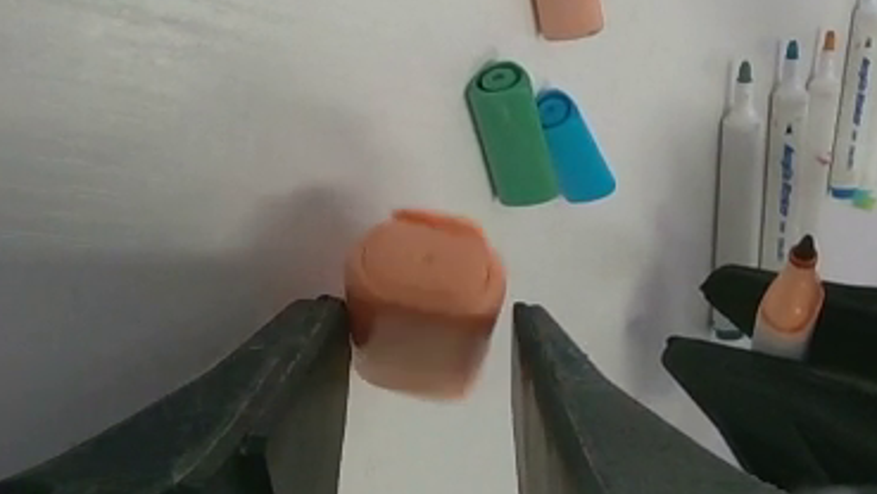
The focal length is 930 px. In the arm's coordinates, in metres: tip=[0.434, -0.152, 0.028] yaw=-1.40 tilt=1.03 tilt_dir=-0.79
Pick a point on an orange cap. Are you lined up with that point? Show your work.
Orange cap: pixel (426, 281)
Spot straight below the gripper: (426, 318)
Offset right in the picture: about -0.004 m
Offset up in the picture: about 0.009 m
Picture right, in the arm's axes = (cos(yaw), sin(yaw)) = (cos(-1.40), sin(-1.40)) = (0.170, -0.985)
Picture up, in the arm's axes = (-sin(yaw), cos(yaw)) = (0.985, 0.170)
Move = offset right * picture right + offset up * picture up = -0.004 * (0.170, -0.985) + 0.009 * (0.985, 0.170) = (0.008, 0.005) m
New position = tip + move = (0.434, -0.152) + (0.008, 0.005) = (0.442, -0.147) m
Distance to move = sqrt(0.008^2 + 0.005^2) = 0.009 m
Lined up (within 0.02 m)? 0.009 < 0.02, so yes
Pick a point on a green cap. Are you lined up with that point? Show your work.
Green cap: pixel (500, 96)
Spot straight below the gripper: (426, 318)
Offset right in the picture: about 0.041 m
Offset up in the picture: about 0.026 m
Picture right, in the arm's axes = (cos(yaw), sin(yaw)) = (cos(-1.40), sin(-1.40)) = (0.170, -0.985)
Picture up, in the arm's axes = (-sin(yaw), cos(yaw)) = (0.985, 0.170)
Move = offset right * picture right + offset up * picture up = 0.041 * (0.170, -0.985) + 0.026 * (0.985, 0.170) = (0.033, -0.036) m
New position = tip + move = (0.434, -0.152) + (0.033, -0.036) = (0.467, -0.188) m
Distance to move = sqrt(0.033^2 + (-0.036)^2) = 0.049 m
Lined up (within 0.02 m)? 0.049 >= 0.02, so no
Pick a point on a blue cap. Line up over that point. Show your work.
Blue cap: pixel (583, 174)
Spot straight below the gripper: (426, 318)
Offset right in the picture: about 0.075 m
Offset up in the picture: about 0.001 m
Picture right, in the arm's axes = (cos(yaw), sin(yaw)) = (cos(-1.40), sin(-1.40)) = (0.170, -0.985)
Picture up, in the arm's axes = (-sin(yaw), cos(yaw)) = (0.985, 0.170)
Move = offset right * picture right + offset up * picture up = 0.075 * (0.170, -0.985) + 0.001 * (0.985, 0.170) = (0.014, -0.074) m
New position = tip + move = (0.434, -0.152) + (0.014, -0.074) = (0.448, -0.226) m
Distance to move = sqrt(0.014^2 + (-0.074)^2) = 0.075 m
Lined up to begin with (within 0.02 m)? 0.075 >= 0.02, so no
